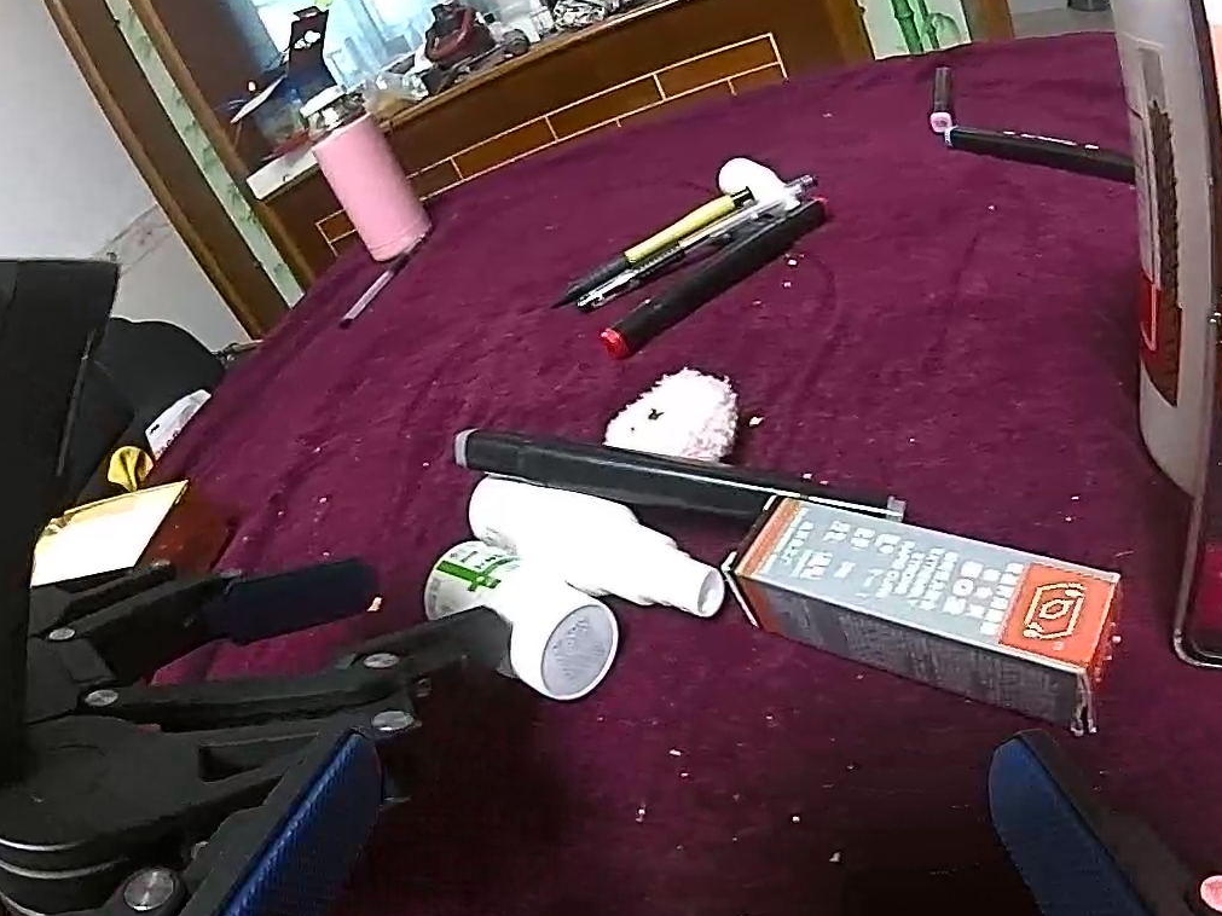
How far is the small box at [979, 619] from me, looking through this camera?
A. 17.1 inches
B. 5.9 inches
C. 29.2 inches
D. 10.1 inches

B. 5.9 inches

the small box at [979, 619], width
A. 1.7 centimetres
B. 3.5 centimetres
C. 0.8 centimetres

B. 3.5 centimetres

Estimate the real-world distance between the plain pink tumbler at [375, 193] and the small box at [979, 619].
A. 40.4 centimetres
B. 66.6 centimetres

B. 66.6 centimetres

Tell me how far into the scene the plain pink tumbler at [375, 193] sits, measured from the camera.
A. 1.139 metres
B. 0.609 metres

B. 0.609 metres

